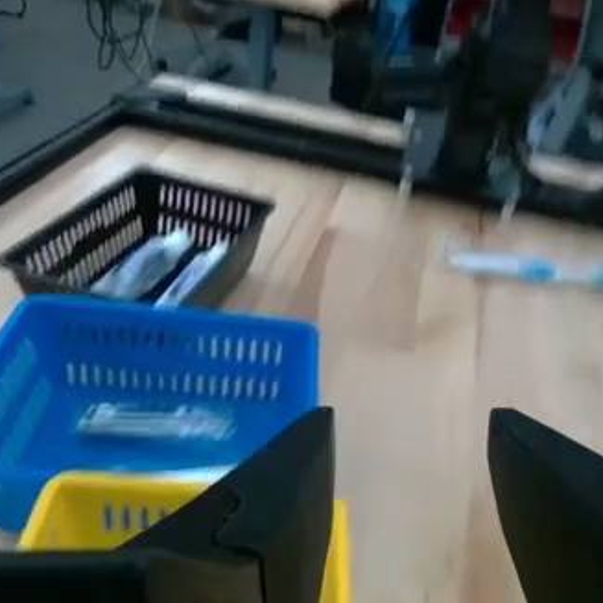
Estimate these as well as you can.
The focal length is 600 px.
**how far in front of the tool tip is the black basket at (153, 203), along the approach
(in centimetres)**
36.1 centimetres

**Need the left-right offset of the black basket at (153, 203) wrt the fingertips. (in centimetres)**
left: 16.8 centimetres

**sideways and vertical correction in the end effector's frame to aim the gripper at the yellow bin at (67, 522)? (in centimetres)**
left: 12.2 centimetres and down: 8.9 centimetres

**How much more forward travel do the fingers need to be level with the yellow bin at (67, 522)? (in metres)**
0.091 metres

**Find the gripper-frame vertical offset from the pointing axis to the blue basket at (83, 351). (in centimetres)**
down: 6.2 centimetres

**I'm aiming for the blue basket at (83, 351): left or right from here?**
left

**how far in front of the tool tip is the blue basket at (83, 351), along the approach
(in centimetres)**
20.1 centimetres

